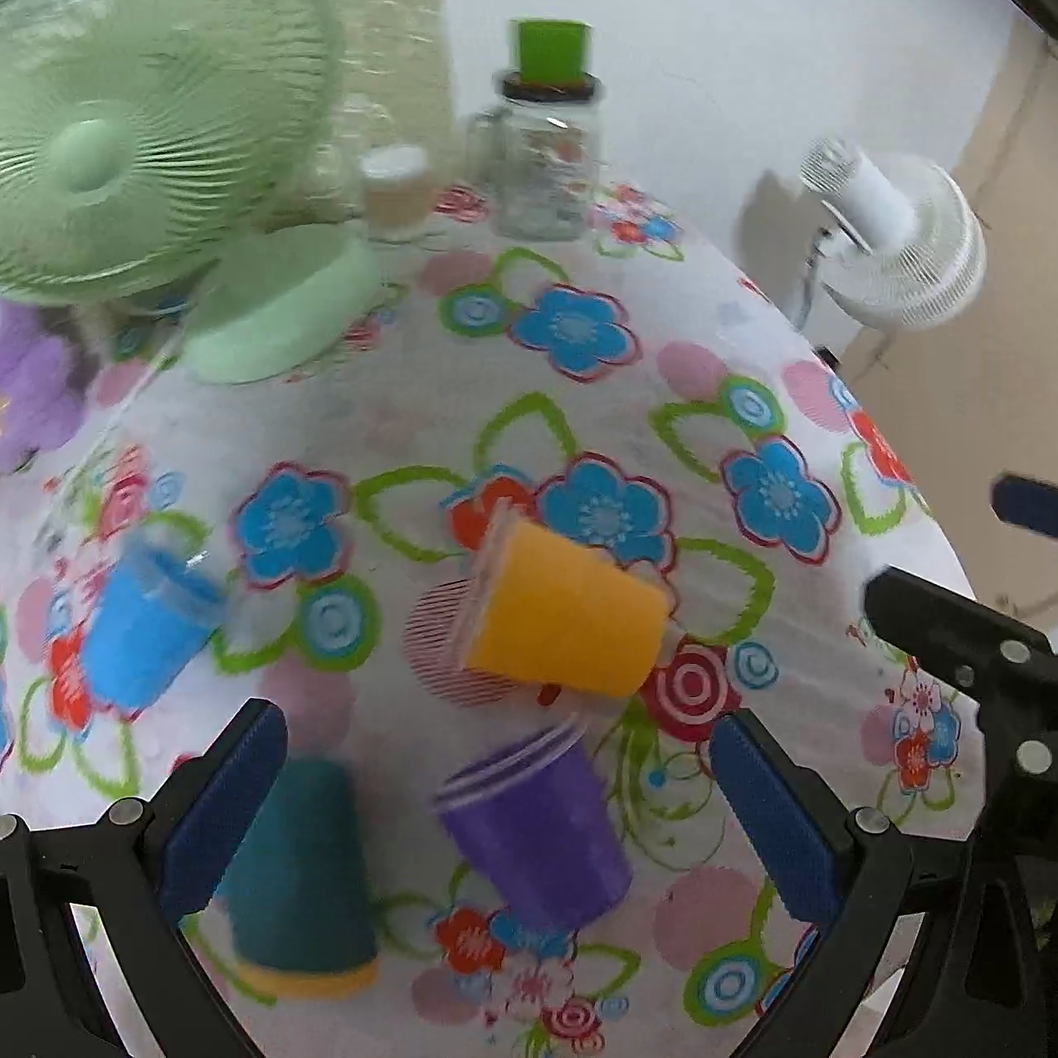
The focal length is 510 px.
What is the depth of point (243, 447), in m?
0.293
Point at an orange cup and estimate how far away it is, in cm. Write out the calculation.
Position in the image: (566, 619)
Endpoints: (539, 684), (587, 546)
Span in the image = sqrt((587 - 539)^2 + (684 - 546)^2) = 146 px
Actual span: about 6.0 cm
Depth = focal length * actual span / span in the image = 510 * 6.0 / 146 = 21.0 cm
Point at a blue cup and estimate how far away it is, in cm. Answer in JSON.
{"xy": [147, 623], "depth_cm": 19.5}
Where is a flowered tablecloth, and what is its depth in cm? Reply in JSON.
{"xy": [574, 445], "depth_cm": 28.4}
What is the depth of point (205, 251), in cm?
20.0
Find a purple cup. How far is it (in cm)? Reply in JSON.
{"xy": [533, 835], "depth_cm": 15.9}
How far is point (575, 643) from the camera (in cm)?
19.5
